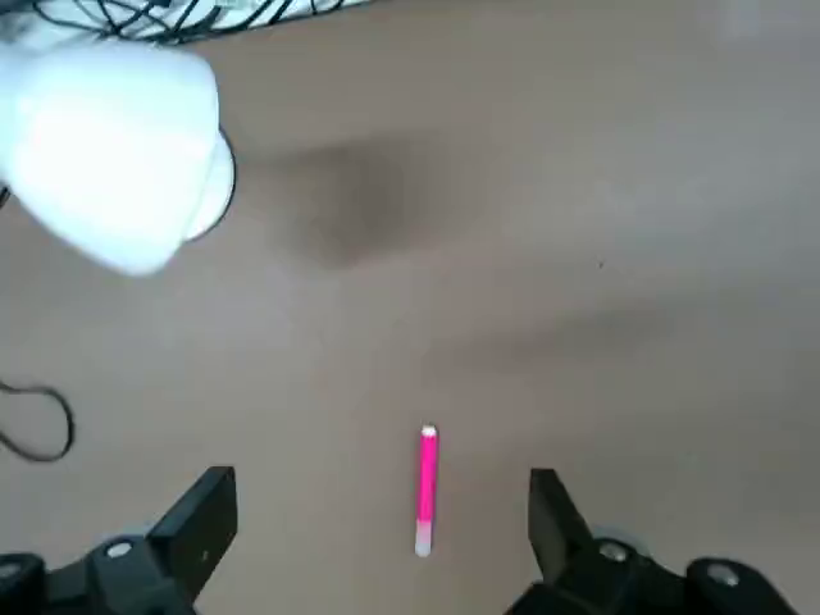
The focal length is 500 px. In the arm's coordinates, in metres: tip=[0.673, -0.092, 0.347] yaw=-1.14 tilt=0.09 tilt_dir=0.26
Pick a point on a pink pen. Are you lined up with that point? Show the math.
Pink pen: pixel (427, 492)
Where the gripper would land: (404, 352)
Offset right in the picture ≈ 0.023 m
Offset up in the picture ≈ -0.141 m
Picture right, in the arm's axes = (cos(yaw), sin(yaw)) = (cos(-1.14), sin(-1.14)) = (0.418, -0.909)
Picture up, in the arm's axes = (-sin(yaw), cos(yaw)) = (0.909, 0.418)
Move = offset right × picture right + offset up × picture up = 0.023 × (0.418, -0.909) + (-0.141) × (0.909, 0.418) = (-0.119, -0.080) m
Goal = tip + move = (0.673, -0.092) + (-0.119, -0.080) = (0.554, -0.172) m
Distance to move = √((-0.119)² + (-0.080)²) = 0.143 m
Lined up (within 0.02 m)? 0.143 ≥ 0.02, so no
